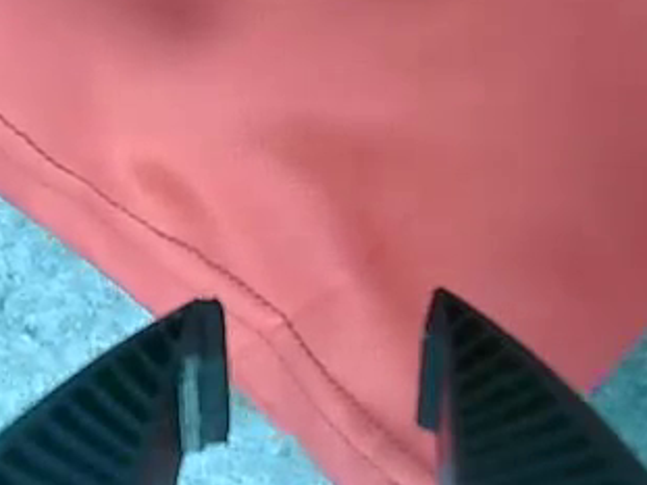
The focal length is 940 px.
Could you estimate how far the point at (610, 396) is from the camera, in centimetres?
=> Its depth is about 24.6 cm.
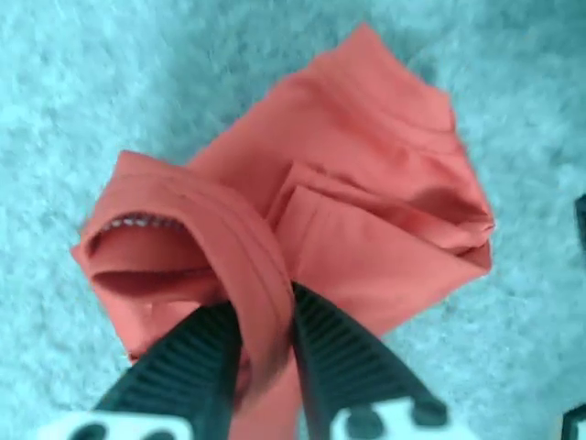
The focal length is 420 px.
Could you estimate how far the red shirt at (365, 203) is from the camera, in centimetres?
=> Its depth is about 16.3 cm.
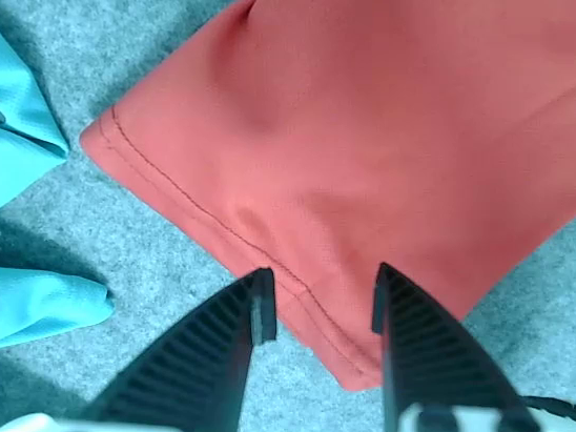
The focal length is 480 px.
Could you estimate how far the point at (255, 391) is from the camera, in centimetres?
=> Its depth is about 24.3 cm.
